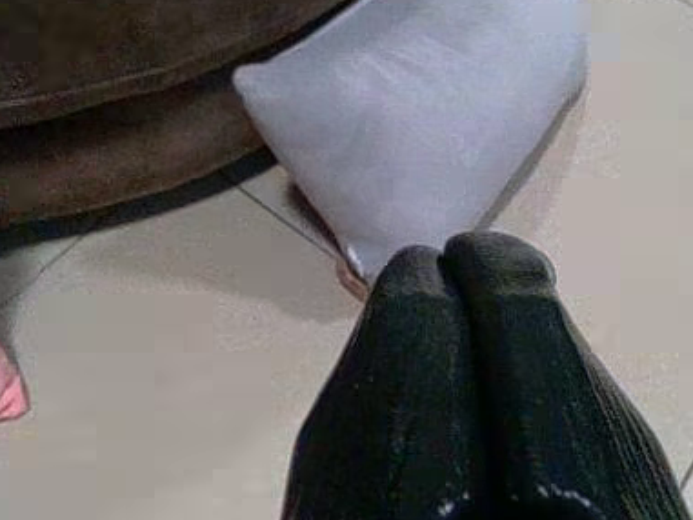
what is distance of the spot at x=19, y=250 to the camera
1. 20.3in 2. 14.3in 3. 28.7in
3
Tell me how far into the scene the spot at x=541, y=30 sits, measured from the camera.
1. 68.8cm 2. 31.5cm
1
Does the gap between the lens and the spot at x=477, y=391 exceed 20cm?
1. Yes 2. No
2
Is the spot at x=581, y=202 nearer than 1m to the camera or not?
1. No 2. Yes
2
